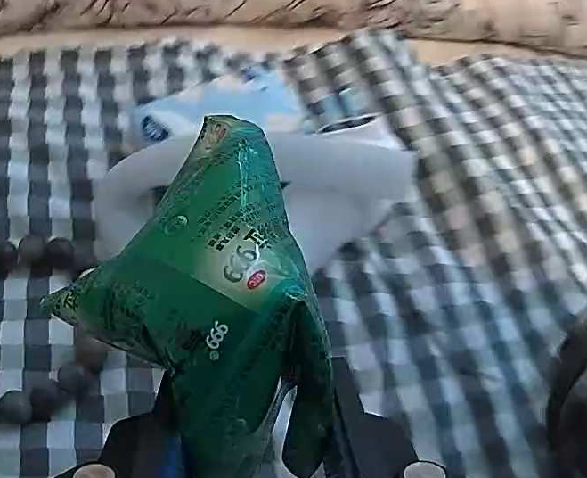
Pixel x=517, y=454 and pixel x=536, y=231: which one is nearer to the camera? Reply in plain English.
Pixel x=517, y=454 is closest.
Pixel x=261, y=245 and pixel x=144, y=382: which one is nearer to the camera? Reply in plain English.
Pixel x=261, y=245 is closest.
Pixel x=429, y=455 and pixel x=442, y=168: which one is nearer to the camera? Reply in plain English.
Pixel x=429, y=455 is closest.
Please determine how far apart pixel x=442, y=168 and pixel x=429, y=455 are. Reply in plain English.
They're about 14.1 cm apart.
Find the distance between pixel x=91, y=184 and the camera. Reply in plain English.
I'd estimate 22.8 cm.
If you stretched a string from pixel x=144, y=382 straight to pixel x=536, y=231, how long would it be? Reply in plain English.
Straight line: 19.2 cm.
